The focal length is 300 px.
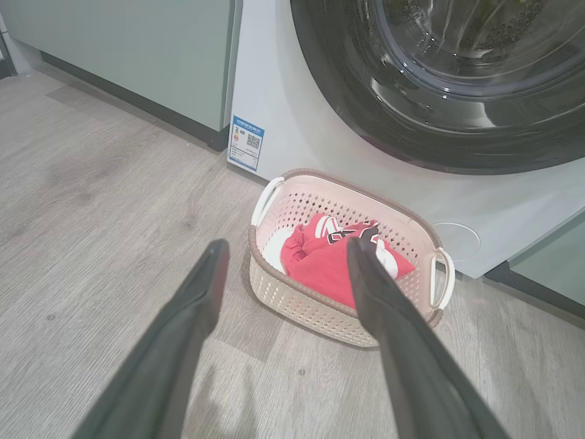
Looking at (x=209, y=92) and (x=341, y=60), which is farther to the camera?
(x=209, y=92)

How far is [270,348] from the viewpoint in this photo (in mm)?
473

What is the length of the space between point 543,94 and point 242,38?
435 millimetres

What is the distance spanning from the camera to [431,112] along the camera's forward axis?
1.362 ft

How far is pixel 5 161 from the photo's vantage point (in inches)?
23.04

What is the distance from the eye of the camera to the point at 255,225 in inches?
16.35

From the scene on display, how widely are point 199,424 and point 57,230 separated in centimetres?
40.7

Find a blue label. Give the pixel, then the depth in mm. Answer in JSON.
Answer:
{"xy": [245, 143], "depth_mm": 629}

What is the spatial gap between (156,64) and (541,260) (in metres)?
0.85

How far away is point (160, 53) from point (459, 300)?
793 mm

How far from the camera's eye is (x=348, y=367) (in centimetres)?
48.2

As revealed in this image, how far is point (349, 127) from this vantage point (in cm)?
51.1

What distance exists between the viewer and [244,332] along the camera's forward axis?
1.571ft

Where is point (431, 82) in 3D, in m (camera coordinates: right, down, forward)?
(0.201, -0.199, 0.430)

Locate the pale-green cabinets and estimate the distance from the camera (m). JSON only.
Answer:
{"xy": [152, 55], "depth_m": 0.589}

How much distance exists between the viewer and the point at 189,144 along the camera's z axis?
2.437ft

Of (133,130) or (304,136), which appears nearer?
(304,136)

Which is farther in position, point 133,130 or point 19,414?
point 133,130

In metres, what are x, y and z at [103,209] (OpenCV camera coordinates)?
(-0.358, -0.019, 0.568)
